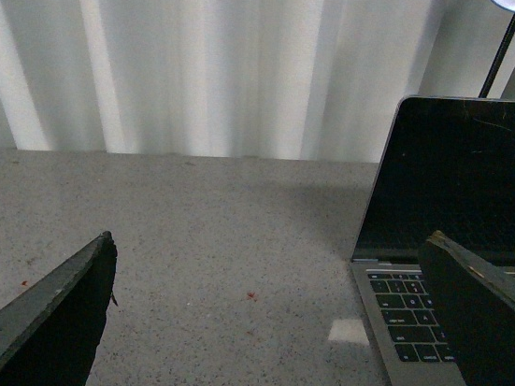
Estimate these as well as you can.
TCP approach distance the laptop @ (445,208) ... 24 centimetres
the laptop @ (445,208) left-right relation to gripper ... right
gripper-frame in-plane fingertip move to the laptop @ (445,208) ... right 21 centimetres, down 16 centimetres
